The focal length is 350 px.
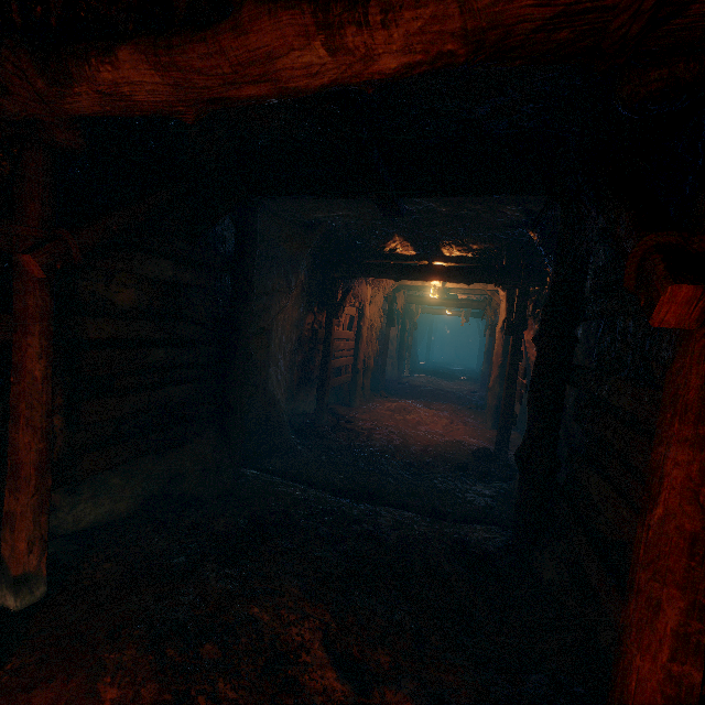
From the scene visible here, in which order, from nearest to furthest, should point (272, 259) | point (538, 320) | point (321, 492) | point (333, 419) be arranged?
point (321, 492)
point (272, 259)
point (538, 320)
point (333, 419)

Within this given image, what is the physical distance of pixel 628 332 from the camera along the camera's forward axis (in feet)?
10.6

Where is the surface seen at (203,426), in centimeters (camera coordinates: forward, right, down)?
(493, -209, 104)

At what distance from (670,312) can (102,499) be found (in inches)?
207

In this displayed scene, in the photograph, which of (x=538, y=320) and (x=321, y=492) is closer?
(x=321, y=492)

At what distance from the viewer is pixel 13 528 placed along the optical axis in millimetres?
2820

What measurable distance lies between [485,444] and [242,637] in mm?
7096

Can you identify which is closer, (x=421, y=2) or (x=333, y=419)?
(x=421, y=2)

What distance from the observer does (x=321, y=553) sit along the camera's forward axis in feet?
12.6

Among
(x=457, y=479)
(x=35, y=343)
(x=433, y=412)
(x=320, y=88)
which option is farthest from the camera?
(x=433, y=412)

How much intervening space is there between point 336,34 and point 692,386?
2.03 metres

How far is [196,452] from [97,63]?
424 cm

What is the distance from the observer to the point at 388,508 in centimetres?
514

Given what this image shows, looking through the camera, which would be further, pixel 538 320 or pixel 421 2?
pixel 538 320

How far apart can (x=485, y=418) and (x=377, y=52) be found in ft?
35.6

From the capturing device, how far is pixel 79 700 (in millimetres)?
2176

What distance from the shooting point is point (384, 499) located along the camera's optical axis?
5.43 m

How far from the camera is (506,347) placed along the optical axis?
964 cm

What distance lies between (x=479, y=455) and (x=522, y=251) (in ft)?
13.9

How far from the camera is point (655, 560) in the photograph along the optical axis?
4.75 feet

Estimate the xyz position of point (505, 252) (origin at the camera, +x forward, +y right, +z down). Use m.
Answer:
(7.37, 3.19, -2.08)

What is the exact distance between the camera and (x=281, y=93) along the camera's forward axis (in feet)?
5.78

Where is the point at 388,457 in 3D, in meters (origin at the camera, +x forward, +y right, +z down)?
(6.94, 0.70, 2.07)
